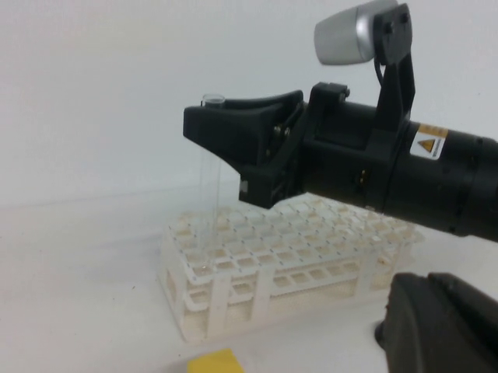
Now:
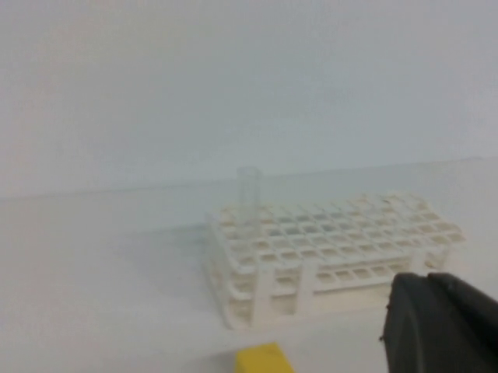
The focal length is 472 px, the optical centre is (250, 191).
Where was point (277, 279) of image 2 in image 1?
[233, 286]
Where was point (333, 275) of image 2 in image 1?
[289, 278]
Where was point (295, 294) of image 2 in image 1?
[251, 300]
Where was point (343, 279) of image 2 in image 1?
[298, 281]
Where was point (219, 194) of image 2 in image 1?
[175, 201]
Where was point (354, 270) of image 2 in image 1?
[309, 272]
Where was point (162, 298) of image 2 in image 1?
[116, 312]
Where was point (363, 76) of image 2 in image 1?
[314, 78]
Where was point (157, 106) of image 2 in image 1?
[106, 114]
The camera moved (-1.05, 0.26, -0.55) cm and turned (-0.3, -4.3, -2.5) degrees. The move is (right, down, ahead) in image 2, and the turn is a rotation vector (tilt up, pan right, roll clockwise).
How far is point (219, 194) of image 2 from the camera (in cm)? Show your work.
In image 1: (175, 201)
Lens distortion: small
Without the rotation = (175, 201) rotated by (0.3, 4.3, 2.5) degrees = (211, 196)
Parallax in x = 211 − 219 = -8 px, too small to triangulate
Depth ≈ 62.9 cm
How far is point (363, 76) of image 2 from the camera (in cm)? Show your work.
In image 1: (314, 78)
Lens distortion: small
Without the rotation = (314, 78) rotated by (0.3, 4.3, 2.5) degrees = (356, 78)
Parallax in x = 356 − 363 = -7 px, too small to triangulate
Depth ≈ 63.7 cm
